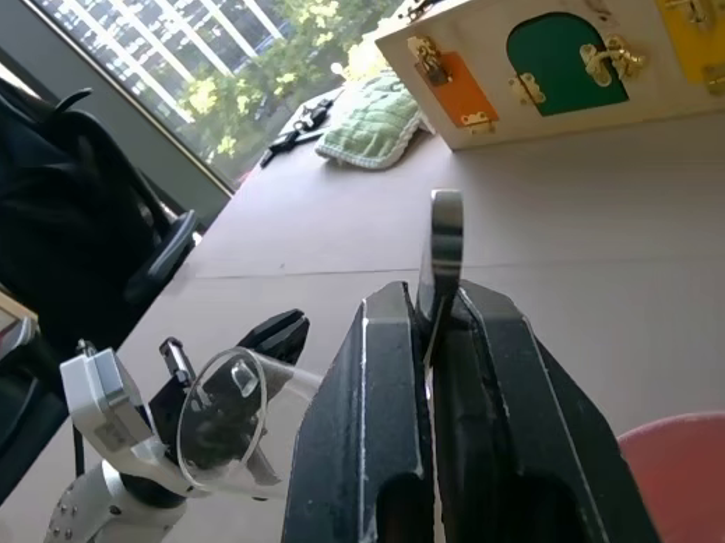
[request] At what distance from the camera does the point at column 435, row 143 appear, in mm?
[reply] It's about 553 mm away.
[request] Report the depth value at the point at column 359, row 134. Measure in mm.
[reply] It's 623 mm away.
[request] How far is the point at column 133, row 229 from me, looking through this camera, in mm?
[reply] Roughly 985 mm from the viewpoint.
[request] Quick one: the point at column 472, row 126 or the point at column 372, row 372, which is farther out from the camera?
[reply] The point at column 472, row 126 is further away.
[request] I'd like the distance from the camera to the point at column 491, row 331. Measure in mm.
[reply] Around 75 mm.
